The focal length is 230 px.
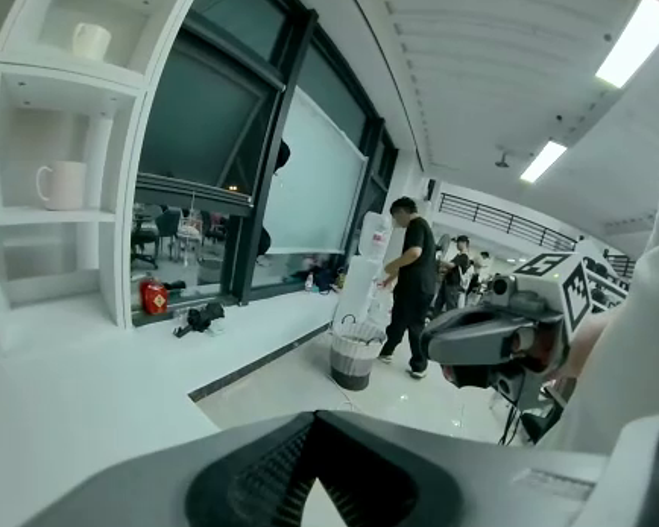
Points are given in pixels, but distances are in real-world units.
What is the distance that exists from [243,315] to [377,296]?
6.540 feet

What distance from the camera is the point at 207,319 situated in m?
1.09

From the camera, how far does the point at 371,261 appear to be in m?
2.36

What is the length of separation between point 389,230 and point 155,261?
2.17 m

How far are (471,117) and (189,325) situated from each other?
12.049 ft

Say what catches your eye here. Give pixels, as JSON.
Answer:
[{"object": "cup", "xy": [64, 186]}]

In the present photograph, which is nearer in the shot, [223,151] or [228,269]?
[223,151]

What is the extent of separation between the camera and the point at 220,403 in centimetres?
106.7

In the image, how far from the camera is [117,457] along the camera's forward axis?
14.7 centimetres

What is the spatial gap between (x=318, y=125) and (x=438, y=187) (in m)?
4.51

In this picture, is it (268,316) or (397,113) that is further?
(397,113)

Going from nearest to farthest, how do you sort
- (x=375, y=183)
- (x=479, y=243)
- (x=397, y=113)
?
1. (x=397, y=113)
2. (x=375, y=183)
3. (x=479, y=243)

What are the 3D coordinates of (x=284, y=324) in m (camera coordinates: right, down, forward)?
(-0.329, 0.445, 1.624)

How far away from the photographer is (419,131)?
125.81 inches

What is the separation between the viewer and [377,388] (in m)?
1.63

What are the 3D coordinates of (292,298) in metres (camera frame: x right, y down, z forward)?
(-0.340, 0.317, 2.063)

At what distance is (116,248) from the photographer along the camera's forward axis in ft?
1.15

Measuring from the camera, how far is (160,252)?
115.3cm
